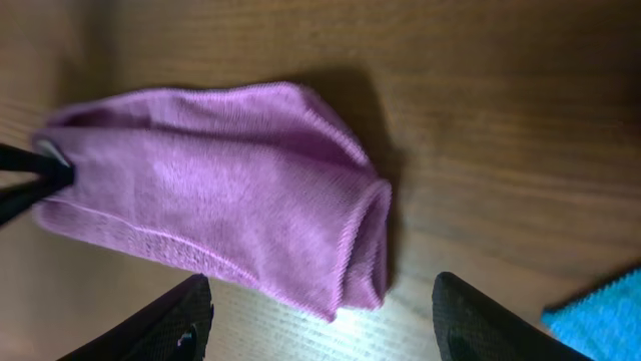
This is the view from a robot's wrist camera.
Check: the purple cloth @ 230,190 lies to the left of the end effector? yes
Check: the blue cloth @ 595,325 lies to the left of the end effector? no
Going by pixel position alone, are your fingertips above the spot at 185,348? Yes.
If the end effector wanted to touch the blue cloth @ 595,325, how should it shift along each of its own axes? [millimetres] It's 112 mm right, 36 mm down and 23 mm forward in the gripper's frame.
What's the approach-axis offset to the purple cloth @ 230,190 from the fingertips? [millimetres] The purple cloth @ 230,190 is 98 mm ahead.
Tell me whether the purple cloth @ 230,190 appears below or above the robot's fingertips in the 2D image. In the 2D image, the purple cloth @ 230,190 is above the robot's fingertips.
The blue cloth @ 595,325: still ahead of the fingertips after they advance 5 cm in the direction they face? no
